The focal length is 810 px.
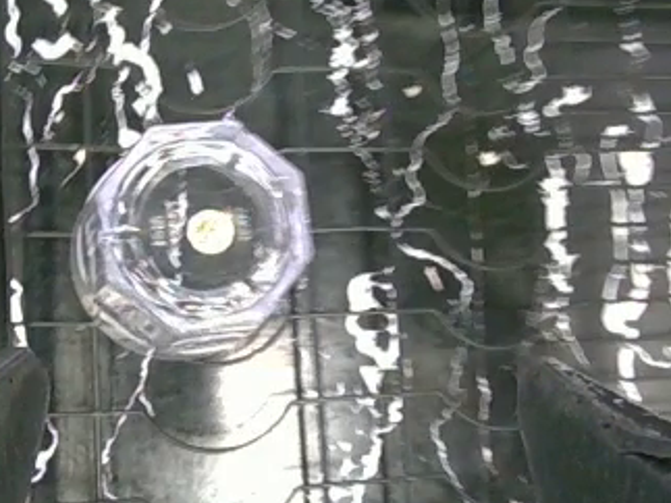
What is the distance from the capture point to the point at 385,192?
0.38 meters

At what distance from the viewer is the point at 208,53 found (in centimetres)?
36.3

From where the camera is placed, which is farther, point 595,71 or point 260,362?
point 595,71

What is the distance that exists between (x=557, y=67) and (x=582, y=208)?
7.1cm

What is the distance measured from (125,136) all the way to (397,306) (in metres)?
0.14

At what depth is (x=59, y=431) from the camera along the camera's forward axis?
32.9 centimetres

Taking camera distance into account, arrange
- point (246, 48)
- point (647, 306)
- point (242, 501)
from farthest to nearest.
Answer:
point (647, 306), point (246, 48), point (242, 501)

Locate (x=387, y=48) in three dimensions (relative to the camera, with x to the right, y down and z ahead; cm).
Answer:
(2.4, -9.5, 38.6)

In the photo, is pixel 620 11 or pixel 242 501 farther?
pixel 620 11

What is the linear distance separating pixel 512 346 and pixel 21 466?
0.942 feet

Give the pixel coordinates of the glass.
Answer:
(194, 240)

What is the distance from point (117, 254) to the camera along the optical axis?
0.24 meters

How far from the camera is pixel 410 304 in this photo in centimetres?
37.4

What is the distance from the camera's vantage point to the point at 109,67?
35.1 cm

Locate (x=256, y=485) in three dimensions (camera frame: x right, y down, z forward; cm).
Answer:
(-3.4, 10.1, 34.7)

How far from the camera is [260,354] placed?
354 millimetres

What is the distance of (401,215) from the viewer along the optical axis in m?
0.38

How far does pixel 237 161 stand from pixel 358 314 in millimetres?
139
